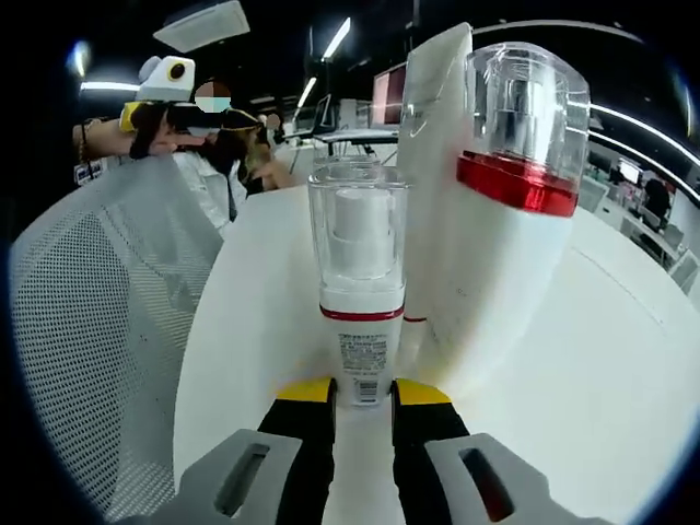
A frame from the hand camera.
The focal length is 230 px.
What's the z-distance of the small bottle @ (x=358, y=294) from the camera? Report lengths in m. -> Approx. 0.066 metres
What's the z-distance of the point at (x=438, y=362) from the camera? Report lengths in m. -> Approx. 0.100 metres
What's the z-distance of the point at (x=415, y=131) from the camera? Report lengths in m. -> Approx. 0.088 metres
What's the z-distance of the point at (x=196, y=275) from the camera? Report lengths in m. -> Approx. 0.229 metres
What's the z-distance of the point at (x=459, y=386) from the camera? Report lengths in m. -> Approx. 0.102 metres
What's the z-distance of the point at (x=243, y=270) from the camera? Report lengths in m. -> Approx. 0.237 metres
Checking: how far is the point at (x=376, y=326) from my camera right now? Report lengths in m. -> Approx. 0.072 metres
